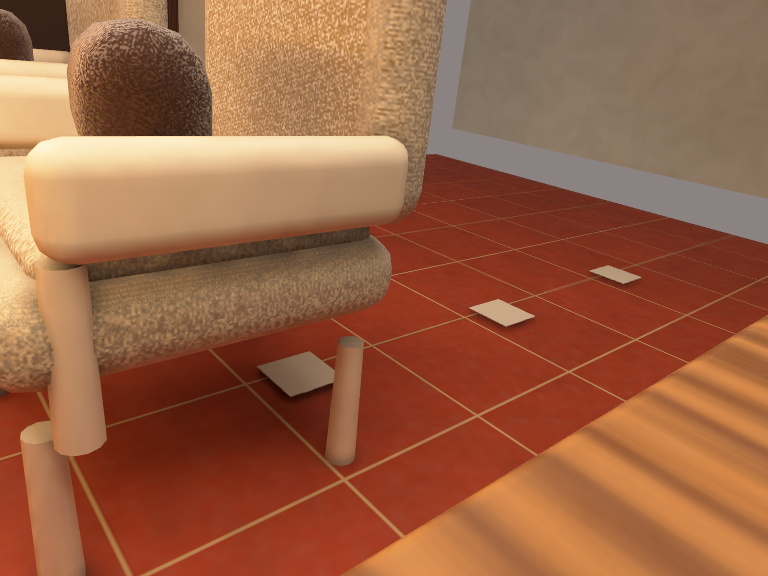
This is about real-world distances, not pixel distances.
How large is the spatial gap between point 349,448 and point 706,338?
160.7cm

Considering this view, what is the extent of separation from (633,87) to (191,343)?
256.92 inches

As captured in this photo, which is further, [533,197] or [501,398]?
[533,197]

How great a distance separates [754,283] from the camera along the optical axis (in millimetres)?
2906

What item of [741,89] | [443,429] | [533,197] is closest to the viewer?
[443,429]

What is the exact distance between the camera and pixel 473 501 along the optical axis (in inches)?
8.39

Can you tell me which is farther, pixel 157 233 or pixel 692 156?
pixel 692 156

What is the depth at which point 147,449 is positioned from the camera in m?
1.275

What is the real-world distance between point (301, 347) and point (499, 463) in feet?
2.357

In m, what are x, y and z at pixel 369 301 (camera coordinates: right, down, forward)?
(-0.028, 0.026, 1.114)

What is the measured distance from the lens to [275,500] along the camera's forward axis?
117.4cm

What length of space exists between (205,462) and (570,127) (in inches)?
259.78

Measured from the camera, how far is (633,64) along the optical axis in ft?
20.222

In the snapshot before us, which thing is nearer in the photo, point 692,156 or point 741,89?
point 741,89

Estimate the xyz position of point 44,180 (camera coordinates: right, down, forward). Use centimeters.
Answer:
(-38.8, -12.3, 65.0)

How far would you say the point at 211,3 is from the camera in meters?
1.379

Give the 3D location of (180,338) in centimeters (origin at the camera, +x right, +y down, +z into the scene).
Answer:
(-30.9, 7.7, 86.5)

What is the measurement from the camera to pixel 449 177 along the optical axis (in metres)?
4.689

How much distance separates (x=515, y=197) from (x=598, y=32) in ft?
11.138

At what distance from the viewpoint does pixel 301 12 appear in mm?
1113

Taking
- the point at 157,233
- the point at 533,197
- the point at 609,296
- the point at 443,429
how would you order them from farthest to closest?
the point at 533,197 > the point at 609,296 > the point at 443,429 > the point at 157,233

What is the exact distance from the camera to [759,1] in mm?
5221

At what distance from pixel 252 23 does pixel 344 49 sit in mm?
344
